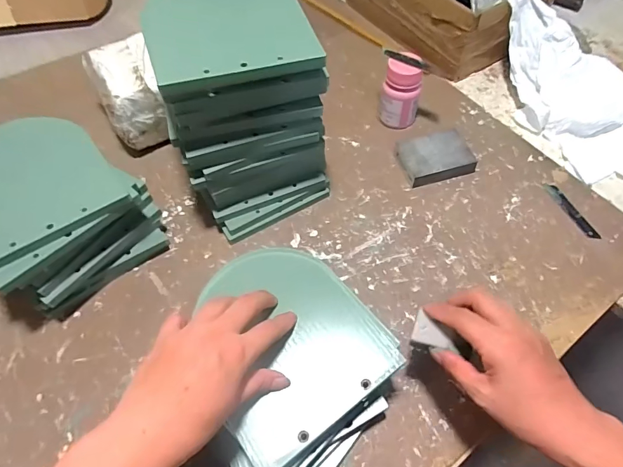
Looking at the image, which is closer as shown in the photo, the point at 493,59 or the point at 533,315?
the point at 533,315

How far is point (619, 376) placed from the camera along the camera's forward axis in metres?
1.20

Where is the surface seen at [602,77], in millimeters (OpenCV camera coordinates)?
(479, -257, 615)

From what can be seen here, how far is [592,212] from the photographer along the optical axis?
52.1 centimetres

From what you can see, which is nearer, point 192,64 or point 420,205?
point 192,64

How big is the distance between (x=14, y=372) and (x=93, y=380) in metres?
0.08

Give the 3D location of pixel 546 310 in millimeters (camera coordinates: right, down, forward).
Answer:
(280, 92, 451)

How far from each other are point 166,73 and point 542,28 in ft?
1.97

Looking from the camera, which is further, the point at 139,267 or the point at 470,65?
the point at 470,65

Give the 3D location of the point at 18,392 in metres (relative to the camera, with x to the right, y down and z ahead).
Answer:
(-0.295, 0.162, 0.441)

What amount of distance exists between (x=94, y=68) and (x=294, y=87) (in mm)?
316

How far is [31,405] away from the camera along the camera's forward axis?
432 mm

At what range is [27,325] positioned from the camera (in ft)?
1.56

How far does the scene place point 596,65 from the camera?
61.9 cm

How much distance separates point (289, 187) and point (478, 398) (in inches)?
12.94

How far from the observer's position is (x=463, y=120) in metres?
0.63

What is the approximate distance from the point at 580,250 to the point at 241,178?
0.44 metres

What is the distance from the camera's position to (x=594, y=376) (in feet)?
4.03

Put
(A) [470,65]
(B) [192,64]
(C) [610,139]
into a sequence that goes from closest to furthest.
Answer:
(B) [192,64] < (C) [610,139] < (A) [470,65]

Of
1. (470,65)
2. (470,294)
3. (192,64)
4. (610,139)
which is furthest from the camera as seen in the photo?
(470,65)

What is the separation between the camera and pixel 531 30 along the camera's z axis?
24.89 inches

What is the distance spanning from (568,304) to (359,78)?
0.48m

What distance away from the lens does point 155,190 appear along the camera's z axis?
1.867 ft
